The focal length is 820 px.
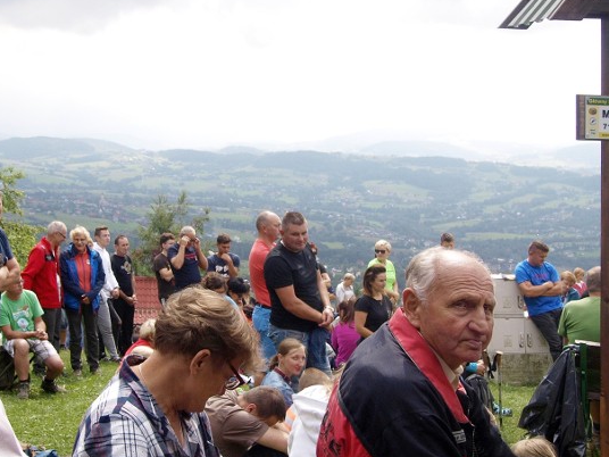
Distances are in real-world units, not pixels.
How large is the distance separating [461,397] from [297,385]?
471cm

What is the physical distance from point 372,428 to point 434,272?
23.9 inches

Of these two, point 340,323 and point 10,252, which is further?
point 340,323

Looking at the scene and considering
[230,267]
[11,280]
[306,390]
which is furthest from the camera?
[230,267]

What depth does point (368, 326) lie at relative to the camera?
8683 mm

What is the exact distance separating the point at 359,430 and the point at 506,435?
5930 mm

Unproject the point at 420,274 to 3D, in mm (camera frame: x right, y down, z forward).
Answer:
(391, 156, 2756)

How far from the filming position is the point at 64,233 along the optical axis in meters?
10.2

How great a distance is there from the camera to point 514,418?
28.9 ft

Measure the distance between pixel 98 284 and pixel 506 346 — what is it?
5690 millimetres

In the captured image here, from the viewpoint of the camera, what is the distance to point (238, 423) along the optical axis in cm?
478

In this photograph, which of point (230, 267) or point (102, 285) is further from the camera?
point (230, 267)

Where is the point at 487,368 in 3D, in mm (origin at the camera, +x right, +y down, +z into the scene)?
(2131, 1634, 9493)

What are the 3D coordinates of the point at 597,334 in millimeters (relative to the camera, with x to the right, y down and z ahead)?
(2828, 1031, 7953)

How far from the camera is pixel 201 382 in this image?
8.21ft

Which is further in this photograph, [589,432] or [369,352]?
[589,432]

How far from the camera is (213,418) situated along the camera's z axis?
479cm

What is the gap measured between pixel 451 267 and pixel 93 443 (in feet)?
4.16

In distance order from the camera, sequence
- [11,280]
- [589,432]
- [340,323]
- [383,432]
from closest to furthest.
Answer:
[383,432] < [11,280] < [589,432] < [340,323]

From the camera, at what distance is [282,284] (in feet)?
23.5

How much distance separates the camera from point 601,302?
439 cm

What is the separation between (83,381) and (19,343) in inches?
53.7

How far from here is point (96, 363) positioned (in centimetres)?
1065
